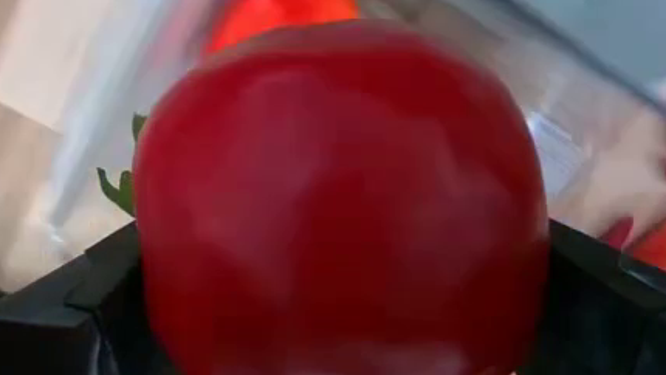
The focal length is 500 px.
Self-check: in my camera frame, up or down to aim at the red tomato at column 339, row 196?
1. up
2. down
1.

